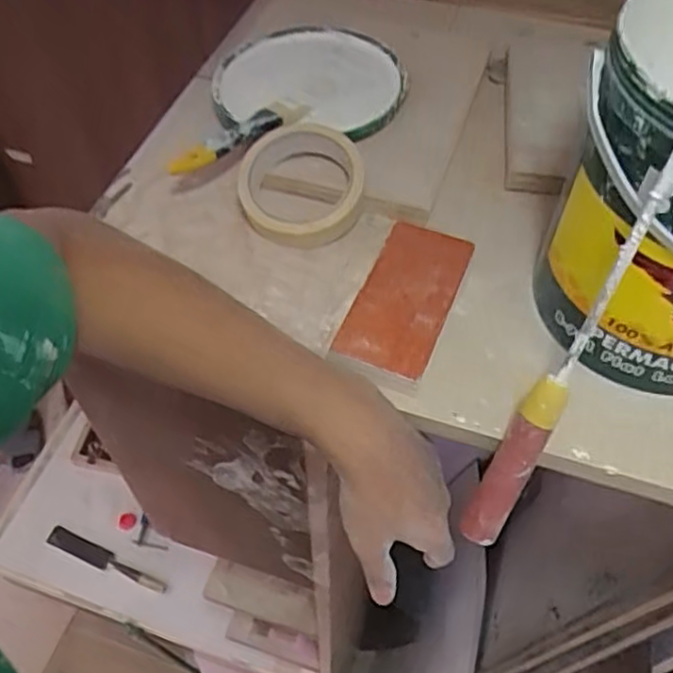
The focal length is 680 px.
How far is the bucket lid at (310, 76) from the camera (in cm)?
57.6
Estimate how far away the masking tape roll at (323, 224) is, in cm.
52.5
